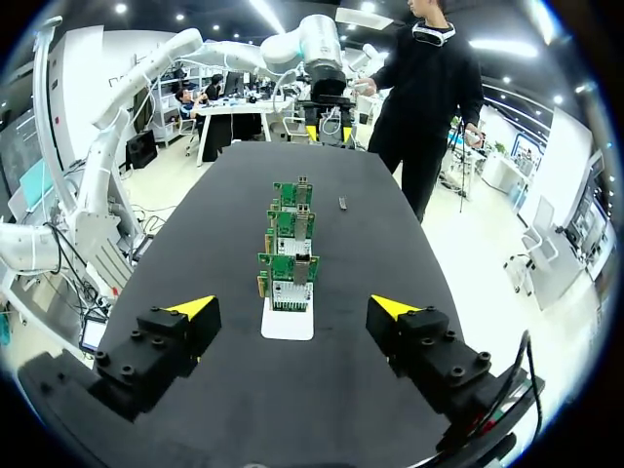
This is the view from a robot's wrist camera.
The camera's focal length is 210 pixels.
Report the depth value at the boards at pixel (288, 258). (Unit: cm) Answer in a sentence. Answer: The boards at pixel (288, 258) is at a depth of 21cm.
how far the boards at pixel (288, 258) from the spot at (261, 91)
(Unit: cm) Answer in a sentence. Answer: A straight line from the boards at pixel (288, 258) to the spot at (261, 91) would be 293cm long.
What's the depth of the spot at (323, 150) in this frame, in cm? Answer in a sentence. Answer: Along the camera's viewing axis, the spot at (323, 150) is 83cm out.
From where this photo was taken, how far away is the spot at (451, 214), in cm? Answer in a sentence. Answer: Measured from the camera, the spot at (451, 214) is 195cm away.
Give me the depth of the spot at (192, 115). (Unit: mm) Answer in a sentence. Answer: The spot at (192, 115) appears at a camera distance of 2250mm.
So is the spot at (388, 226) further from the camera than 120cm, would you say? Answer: No.
